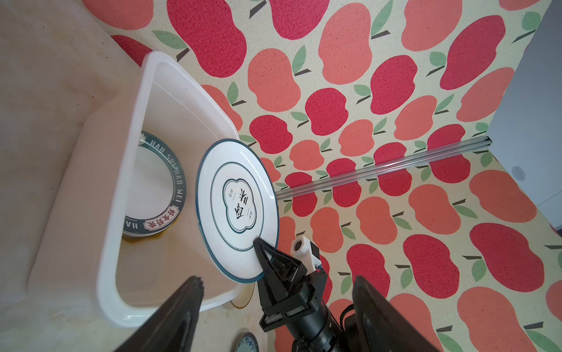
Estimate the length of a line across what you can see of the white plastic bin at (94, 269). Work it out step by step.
Physical span ≈ 32.8 cm
Edge pixels: (121, 326), (199, 86)
Span in the image = sqrt((199 - 121)^2 + (326 - 86)^2) = 252 px
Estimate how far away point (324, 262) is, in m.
0.800
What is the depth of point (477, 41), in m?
0.512
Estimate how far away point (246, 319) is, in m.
0.608
